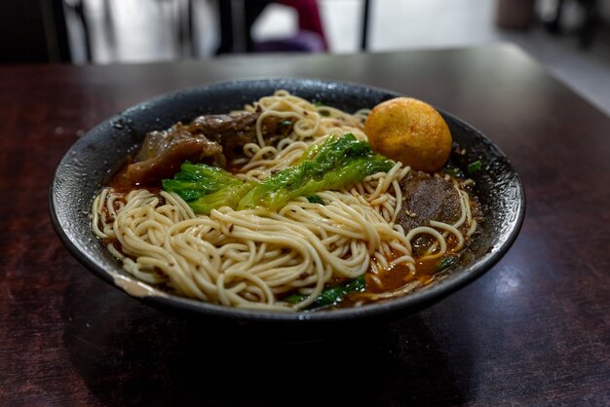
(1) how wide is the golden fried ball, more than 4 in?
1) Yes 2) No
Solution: 2
